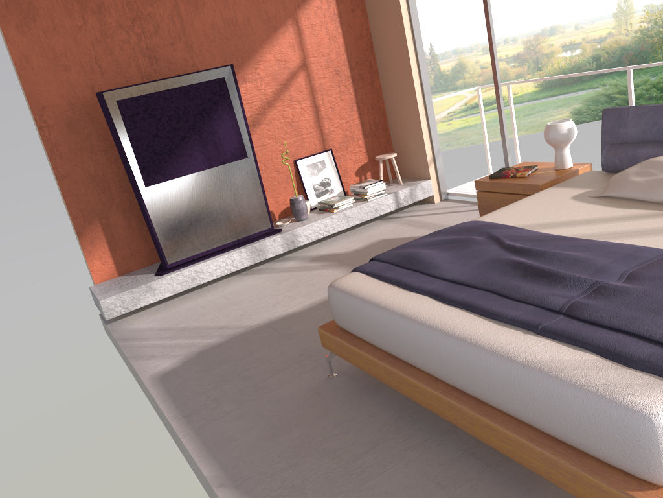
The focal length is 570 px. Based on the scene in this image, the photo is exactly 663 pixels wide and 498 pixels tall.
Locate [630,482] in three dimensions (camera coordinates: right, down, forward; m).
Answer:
(0.86, 0.67, 1.66)

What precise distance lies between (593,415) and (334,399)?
155cm

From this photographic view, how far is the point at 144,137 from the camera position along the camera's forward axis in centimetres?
481

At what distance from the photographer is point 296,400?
3.07m

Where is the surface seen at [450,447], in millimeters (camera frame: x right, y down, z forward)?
(506, 842, 2445)

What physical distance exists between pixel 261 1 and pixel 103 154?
212 cm

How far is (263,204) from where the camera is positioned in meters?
5.38

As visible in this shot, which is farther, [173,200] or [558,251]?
[173,200]

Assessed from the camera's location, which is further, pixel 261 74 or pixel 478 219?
pixel 261 74

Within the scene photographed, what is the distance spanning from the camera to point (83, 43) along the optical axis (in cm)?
485

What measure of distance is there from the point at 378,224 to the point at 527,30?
18.1 m

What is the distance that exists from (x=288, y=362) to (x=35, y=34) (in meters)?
3.44

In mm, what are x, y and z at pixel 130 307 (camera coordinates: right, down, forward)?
(-1679, 484, 4796)

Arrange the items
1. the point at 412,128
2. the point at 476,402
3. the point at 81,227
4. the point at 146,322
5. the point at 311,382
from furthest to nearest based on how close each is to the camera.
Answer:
the point at 412,128 > the point at 81,227 > the point at 146,322 > the point at 311,382 > the point at 476,402

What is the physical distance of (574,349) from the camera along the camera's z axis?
1904mm

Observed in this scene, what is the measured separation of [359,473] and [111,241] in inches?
143

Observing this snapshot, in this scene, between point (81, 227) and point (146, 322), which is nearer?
point (146, 322)

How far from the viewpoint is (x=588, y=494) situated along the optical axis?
175 centimetres

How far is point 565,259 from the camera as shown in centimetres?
250

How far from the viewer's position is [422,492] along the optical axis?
2.23m

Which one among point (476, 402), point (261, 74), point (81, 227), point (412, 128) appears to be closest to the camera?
point (476, 402)

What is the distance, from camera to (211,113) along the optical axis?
5.07m

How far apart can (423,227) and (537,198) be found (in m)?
1.97
